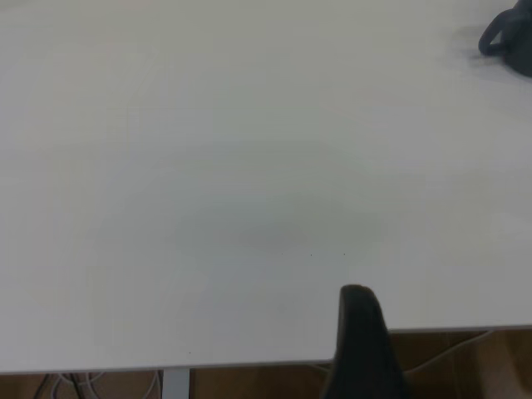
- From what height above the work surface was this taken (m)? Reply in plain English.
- The lens's height over the work surface is 0.469 metres.
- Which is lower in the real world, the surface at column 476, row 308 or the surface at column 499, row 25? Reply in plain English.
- The one that's lower is the surface at column 476, row 308.
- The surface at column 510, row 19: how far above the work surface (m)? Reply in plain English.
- The surface at column 510, row 19 is 0.068 metres above the work surface.
